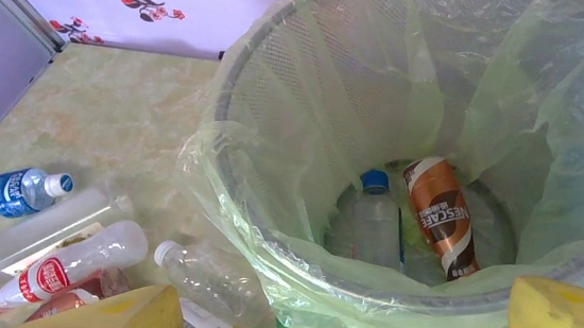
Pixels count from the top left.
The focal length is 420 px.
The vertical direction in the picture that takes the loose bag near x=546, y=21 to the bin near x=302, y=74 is down.
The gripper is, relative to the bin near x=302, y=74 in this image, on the right.
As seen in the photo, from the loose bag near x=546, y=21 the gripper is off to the left.
